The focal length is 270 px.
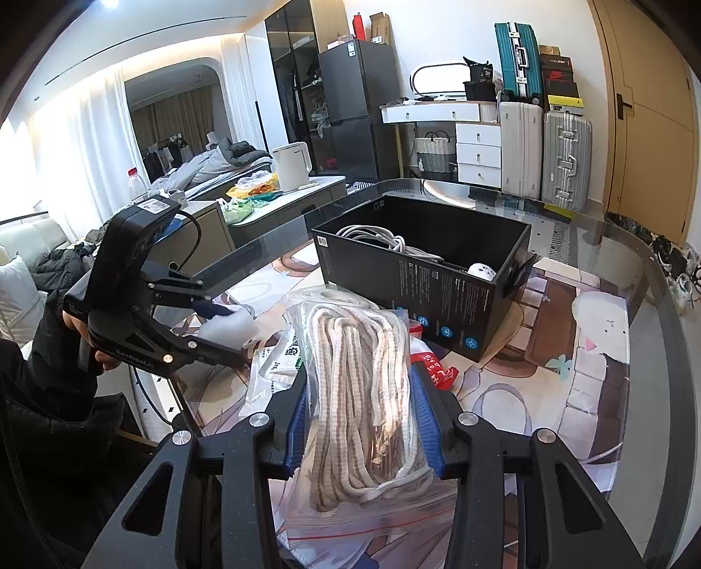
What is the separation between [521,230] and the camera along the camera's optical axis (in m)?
0.217

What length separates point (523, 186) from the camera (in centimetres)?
151.1

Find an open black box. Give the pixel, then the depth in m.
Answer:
[420, 280], 0.187 m

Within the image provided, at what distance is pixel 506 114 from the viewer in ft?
4.119

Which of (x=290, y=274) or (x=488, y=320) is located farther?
(x=290, y=274)

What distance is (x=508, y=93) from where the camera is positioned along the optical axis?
1187mm

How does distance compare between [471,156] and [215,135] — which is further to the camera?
[215,135]

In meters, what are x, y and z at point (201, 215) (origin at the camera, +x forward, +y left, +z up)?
(0.672, 0.489, 0.265)

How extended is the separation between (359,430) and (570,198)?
195.4 centimetres

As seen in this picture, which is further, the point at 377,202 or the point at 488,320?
the point at 377,202

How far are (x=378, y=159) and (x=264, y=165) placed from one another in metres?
1.005

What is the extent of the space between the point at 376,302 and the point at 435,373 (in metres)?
0.094

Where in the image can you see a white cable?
[387, 240]

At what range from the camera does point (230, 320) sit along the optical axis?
224 millimetres

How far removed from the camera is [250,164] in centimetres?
170.1

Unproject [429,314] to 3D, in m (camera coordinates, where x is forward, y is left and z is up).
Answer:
(0.200, -0.050, -0.009)

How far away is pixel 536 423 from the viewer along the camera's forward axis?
14.2 centimetres

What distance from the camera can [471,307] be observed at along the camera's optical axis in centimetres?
16.7

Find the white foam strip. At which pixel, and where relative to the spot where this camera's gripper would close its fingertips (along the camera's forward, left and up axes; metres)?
(230, 328), offset (0.087, 0.119, 0.014)

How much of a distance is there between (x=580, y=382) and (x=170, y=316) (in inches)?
18.06
